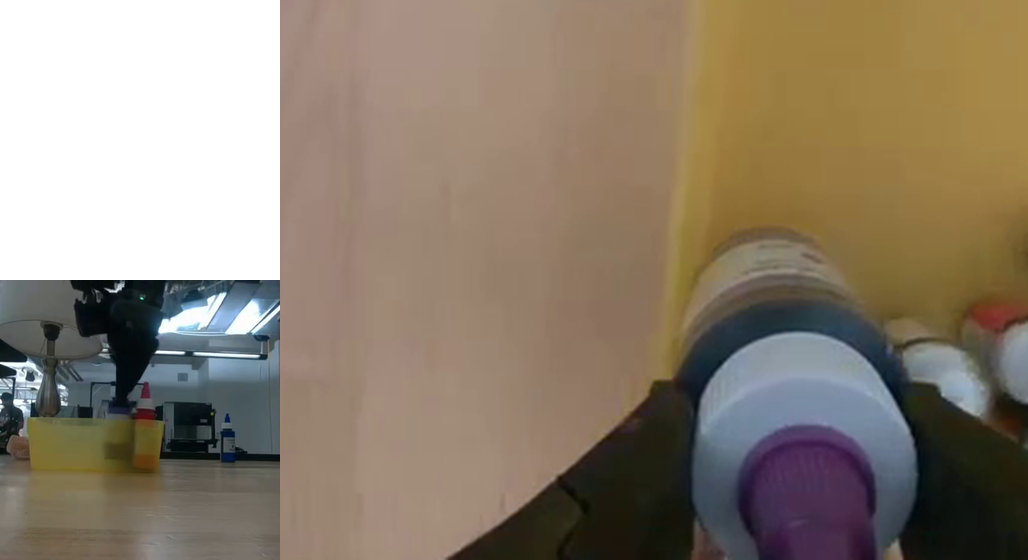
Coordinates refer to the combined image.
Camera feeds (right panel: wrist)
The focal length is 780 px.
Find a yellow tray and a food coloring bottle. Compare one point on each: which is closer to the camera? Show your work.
Yellow tray: pixel (904, 71), depth ~ 18.9 cm
Food coloring bottle: pixel (805, 443), depth ~ 8.7 cm
Compare the depths: 8.7 < 18.9
Closer to the camera: food coloring bottle
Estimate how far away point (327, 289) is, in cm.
19.0
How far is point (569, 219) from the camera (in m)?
0.191
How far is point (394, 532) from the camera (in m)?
0.202
